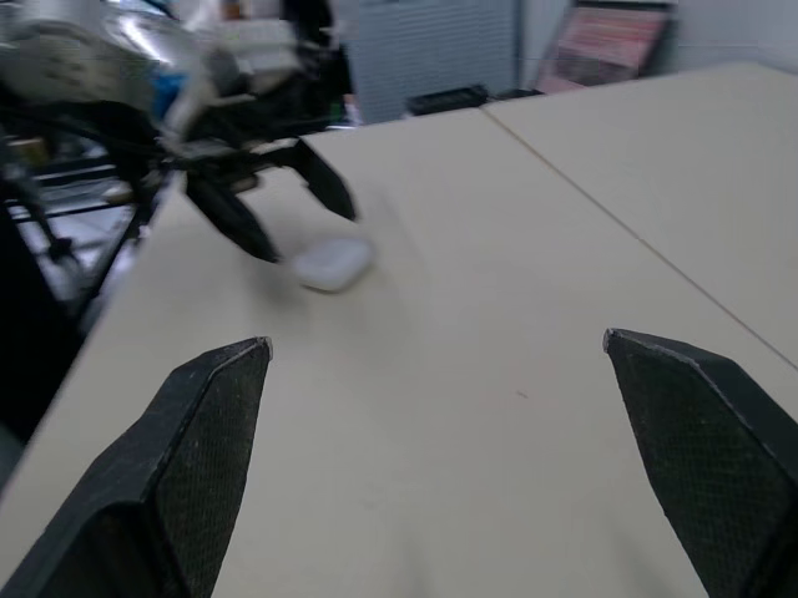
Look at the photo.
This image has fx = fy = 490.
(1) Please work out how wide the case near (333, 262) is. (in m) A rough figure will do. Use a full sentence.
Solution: The width of the case near (333, 262) is 0.06 metres.
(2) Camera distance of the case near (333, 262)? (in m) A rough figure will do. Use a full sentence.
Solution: The z-distance from the camera to the case near (333, 262) is 0.36 metres.
